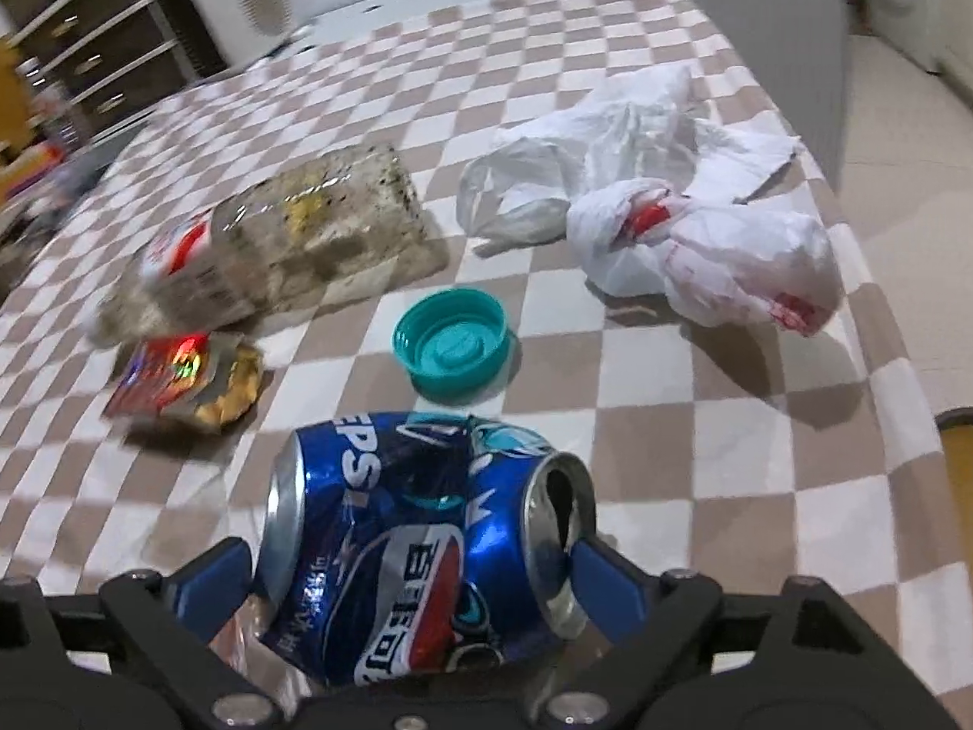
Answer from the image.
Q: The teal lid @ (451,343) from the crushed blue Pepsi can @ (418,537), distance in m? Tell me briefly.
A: From the teal lid @ (451,343) to the crushed blue Pepsi can @ (418,537) it is 0.141 metres.
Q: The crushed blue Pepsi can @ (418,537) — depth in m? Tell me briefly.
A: The estimated depth of the crushed blue Pepsi can @ (418,537) from the camera is 0.119 metres.
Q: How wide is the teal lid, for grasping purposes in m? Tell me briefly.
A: Edge to edge, the teal lid spans 0.048 metres.
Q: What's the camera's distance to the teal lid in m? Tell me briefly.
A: The teal lid appears at a camera distance of 0.248 metres.
